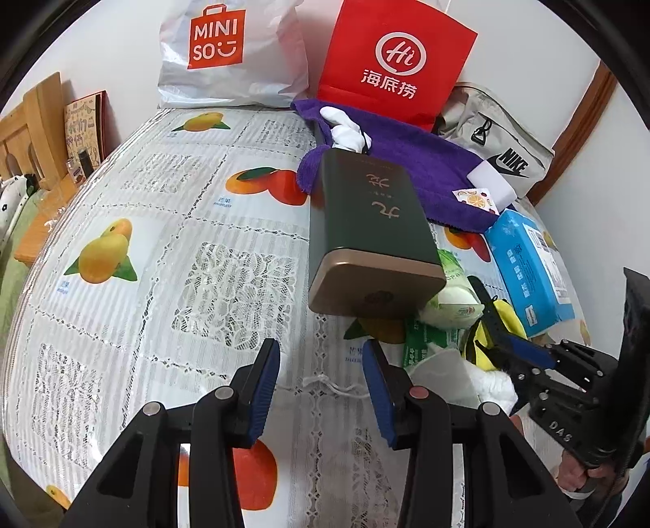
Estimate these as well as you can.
So how far away from us is the spot at <241, 153> in this picture, in mm? Just the number.
Answer: 248
So how far away from us is the spot at <155, 297> in this picture, in mm? Just the number.
Answer: 145
So how far away from us is the spot at <496, 239> in this picture, in mm? Just the number.
Answer: 265
So how far away from us is the spot at <391, 359> in this picture, in mm? Just the number.
Answer: 168
